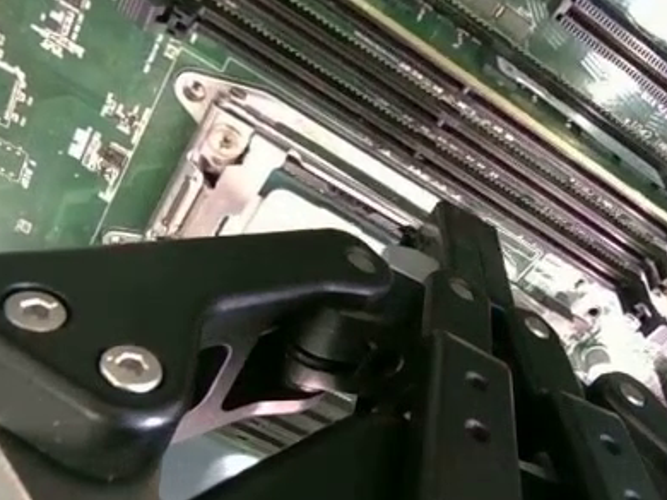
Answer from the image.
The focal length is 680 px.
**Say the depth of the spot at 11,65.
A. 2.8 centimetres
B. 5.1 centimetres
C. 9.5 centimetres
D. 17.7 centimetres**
D

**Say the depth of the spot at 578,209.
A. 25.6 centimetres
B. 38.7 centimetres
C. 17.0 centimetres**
C

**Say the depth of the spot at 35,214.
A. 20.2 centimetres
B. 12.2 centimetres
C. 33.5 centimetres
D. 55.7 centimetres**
A

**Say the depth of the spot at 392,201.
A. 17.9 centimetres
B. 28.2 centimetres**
A

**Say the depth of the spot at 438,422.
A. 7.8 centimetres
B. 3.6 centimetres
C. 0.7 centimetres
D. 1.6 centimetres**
A

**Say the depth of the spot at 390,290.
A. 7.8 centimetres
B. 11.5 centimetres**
B

